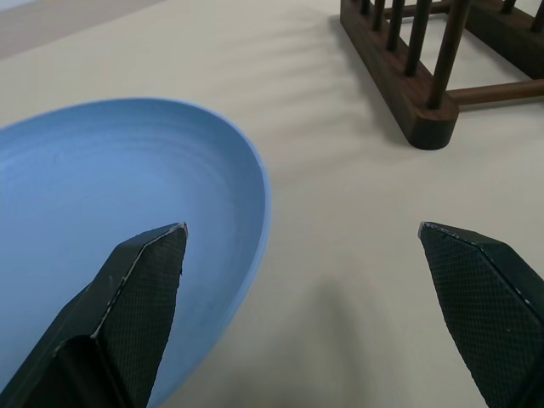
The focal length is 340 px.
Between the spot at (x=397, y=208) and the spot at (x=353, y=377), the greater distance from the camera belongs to the spot at (x=397, y=208).
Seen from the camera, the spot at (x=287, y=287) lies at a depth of five inches.
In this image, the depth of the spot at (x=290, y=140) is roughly eight inches.
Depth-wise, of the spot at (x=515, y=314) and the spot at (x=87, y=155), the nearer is the spot at (x=515, y=314).
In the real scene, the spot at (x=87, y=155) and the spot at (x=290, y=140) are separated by five inches, point to point.
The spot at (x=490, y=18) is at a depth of ten inches.
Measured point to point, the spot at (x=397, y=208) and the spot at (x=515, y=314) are four inches apart.
